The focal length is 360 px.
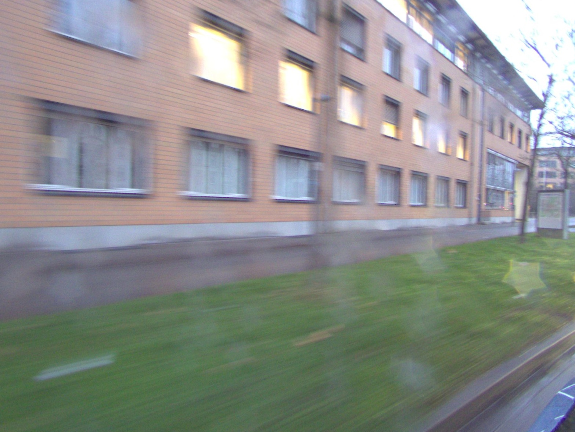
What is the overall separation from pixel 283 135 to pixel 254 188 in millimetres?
2420

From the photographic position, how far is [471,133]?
2866 centimetres

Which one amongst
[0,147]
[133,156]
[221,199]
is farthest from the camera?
[221,199]

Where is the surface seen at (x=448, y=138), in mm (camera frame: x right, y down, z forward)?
(11337, -5213, 25994)

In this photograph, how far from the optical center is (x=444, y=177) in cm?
2543

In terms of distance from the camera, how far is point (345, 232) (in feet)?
53.0

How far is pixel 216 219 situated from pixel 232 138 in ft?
8.64

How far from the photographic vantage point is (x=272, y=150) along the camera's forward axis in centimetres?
1325

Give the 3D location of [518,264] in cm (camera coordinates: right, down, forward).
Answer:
(557, 112, 898)

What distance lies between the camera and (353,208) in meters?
17.2

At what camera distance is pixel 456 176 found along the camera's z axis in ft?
87.8

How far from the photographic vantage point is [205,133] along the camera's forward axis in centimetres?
1121

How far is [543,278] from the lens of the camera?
7273mm

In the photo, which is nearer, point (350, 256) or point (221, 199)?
point (350, 256)

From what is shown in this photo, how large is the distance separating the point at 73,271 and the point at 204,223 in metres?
5.14

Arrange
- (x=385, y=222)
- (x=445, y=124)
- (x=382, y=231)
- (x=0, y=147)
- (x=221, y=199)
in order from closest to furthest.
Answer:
(x=0, y=147) → (x=221, y=199) → (x=382, y=231) → (x=385, y=222) → (x=445, y=124)

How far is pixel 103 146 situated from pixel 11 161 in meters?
6.21

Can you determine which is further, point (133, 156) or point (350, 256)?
point (133, 156)

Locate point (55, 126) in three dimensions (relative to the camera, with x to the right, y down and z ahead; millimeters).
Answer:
(-8081, -2980, 12435)

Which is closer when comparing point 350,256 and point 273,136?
point 350,256

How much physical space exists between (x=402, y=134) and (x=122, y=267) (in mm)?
17527

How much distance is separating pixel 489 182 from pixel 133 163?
30.9m

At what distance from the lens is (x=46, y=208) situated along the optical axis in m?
8.15
